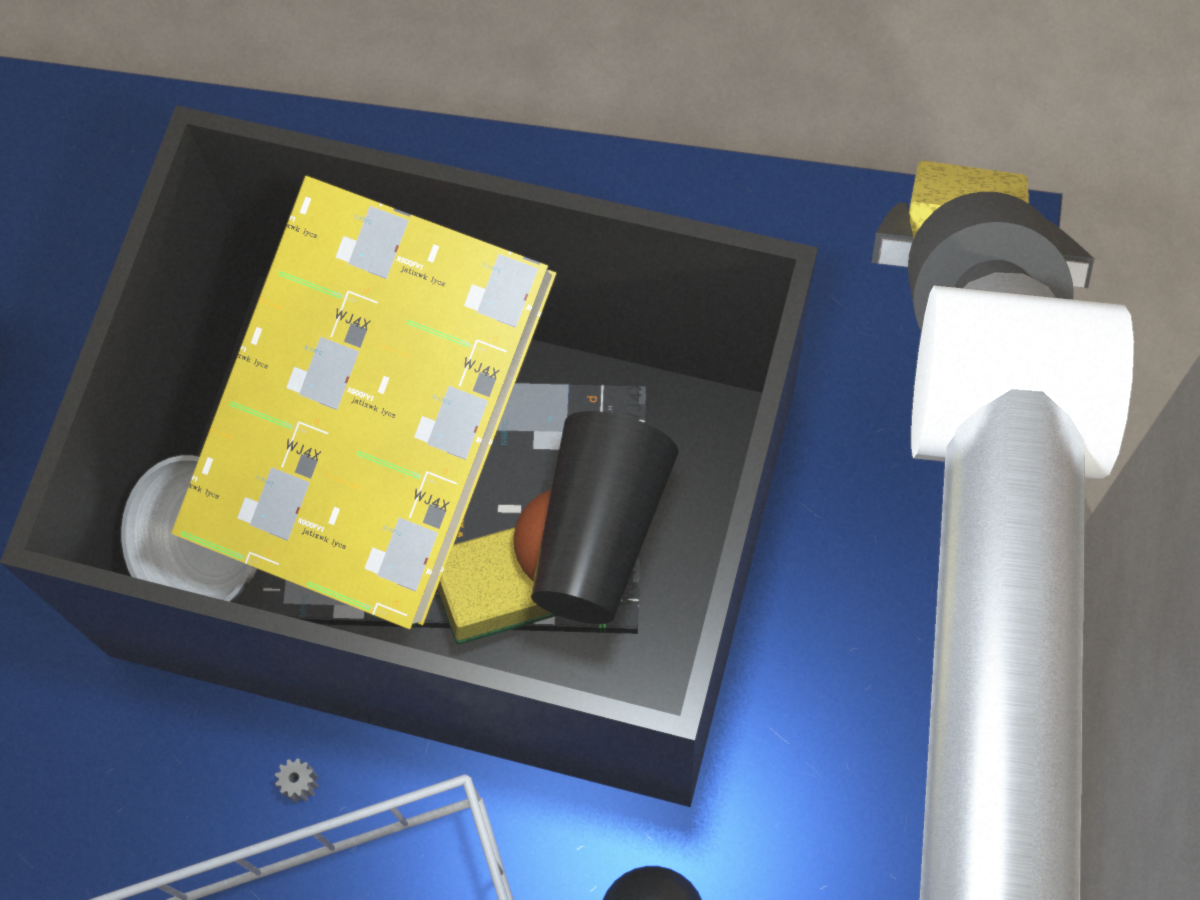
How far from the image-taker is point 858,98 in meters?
2.245

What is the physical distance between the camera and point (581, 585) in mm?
1091

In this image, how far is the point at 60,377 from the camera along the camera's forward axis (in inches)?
52.59

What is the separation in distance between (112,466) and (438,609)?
0.232m

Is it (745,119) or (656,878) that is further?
(745,119)

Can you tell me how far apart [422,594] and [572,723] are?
112 millimetres

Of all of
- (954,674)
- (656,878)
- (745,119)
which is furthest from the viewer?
(745,119)

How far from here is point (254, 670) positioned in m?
1.168

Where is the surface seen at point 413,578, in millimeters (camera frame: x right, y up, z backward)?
(-106, -73, -1074)

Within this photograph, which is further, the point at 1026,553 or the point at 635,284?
the point at 635,284

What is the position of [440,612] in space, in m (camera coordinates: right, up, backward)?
(-0.105, -0.107, -1.249)

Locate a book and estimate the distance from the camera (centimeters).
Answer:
[363, 402], 108.0 centimeters

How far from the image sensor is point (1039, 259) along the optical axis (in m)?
0.966

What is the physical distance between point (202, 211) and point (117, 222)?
19.1 cm

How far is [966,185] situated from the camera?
3.688 feet

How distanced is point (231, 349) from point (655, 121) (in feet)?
3.345

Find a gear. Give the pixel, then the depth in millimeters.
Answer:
[295, 774], 1219 millimeters

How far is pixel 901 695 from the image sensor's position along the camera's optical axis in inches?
48.72

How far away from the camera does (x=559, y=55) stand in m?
2.279
